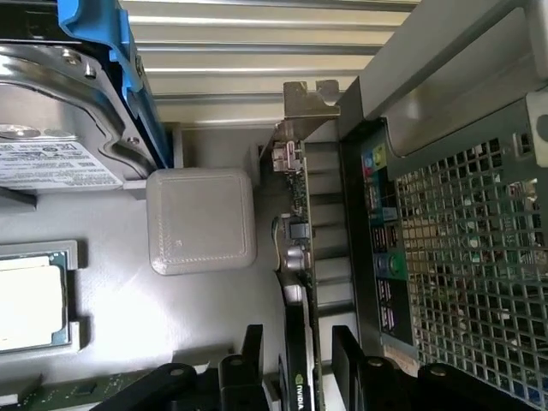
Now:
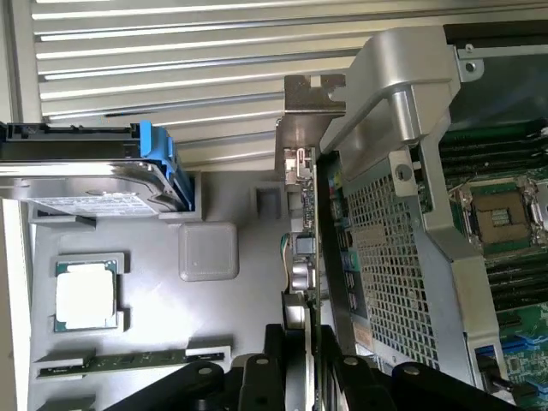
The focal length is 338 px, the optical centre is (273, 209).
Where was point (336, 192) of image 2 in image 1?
[375, 174]
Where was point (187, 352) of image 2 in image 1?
hidden
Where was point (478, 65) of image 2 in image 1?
out of view
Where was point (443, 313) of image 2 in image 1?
out of view
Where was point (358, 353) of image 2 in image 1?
hidden
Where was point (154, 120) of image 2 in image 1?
hidden
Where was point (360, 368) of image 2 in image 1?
on the gripper
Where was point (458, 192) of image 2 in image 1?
hidden
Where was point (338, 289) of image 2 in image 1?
[367, 301]
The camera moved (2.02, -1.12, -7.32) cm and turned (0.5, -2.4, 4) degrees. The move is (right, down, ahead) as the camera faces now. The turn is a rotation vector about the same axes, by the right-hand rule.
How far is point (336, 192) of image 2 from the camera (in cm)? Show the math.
In image 1: (375, 174)
Lens distortion: small
Without the rotation = (375, 174) rotated by (-0.5, 2.4, -4) degrees = (388, 169)
Shift in x = 388 − 336 = 52 px
Pixels from centre = 388 − 273 = 115 px
Depth = (focal length × move right − pixels from centre × move ahead) / shift = (338 × 2.02 − 115 × (-7.32)) / 52 = (682.76 − (-841.8)) / 52 = 1524.56 / 52 = 29.3 cm
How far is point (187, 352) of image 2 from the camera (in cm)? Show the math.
In image 1: hidden, so can't triangulate
Depth by eye ≈ 26.6 cm
